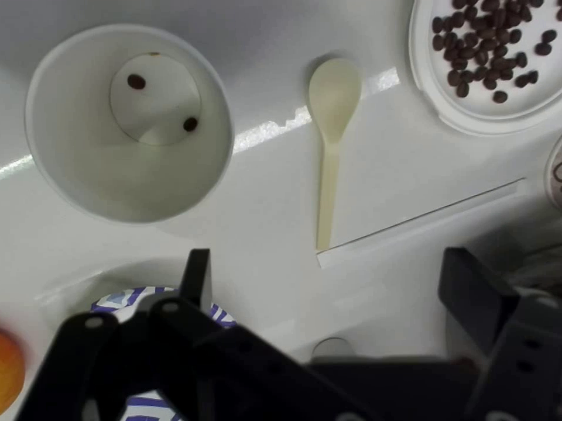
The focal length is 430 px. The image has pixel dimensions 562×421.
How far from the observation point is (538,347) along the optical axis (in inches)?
3.73

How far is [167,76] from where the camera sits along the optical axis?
0.898 ft

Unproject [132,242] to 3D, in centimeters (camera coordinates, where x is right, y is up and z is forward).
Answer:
(-11.5, -2.5, 32.4)

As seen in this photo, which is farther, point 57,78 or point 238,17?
point 238,17

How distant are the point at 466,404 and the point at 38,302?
1.112ft

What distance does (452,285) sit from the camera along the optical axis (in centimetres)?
15.8

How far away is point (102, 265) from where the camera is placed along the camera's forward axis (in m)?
0.327

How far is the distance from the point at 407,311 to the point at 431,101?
0.184 m

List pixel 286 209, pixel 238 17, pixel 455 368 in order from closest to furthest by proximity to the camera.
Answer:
pixel 455 368 < pixel 238 17 < pixel 286 209

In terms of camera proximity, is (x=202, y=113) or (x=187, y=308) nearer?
(x=187, y=308)

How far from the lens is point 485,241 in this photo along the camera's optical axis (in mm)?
372

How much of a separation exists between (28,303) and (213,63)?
23.7cm

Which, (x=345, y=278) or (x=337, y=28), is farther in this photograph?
(x=345, y=278)

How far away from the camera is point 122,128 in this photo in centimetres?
28.1

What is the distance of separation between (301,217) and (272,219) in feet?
0.076

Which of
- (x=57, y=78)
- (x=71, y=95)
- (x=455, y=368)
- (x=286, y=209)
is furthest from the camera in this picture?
(x=286, y=209)

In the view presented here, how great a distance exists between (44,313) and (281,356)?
31.6cm

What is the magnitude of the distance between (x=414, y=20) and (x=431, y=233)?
0.164m

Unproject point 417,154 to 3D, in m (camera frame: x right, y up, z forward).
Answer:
(0.102, 0.043, 0.333)

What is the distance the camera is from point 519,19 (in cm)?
30.7

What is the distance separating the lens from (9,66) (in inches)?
10.36

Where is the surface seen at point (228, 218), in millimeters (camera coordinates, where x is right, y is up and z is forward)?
(-41, -7, 329)

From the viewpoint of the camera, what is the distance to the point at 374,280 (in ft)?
1.220
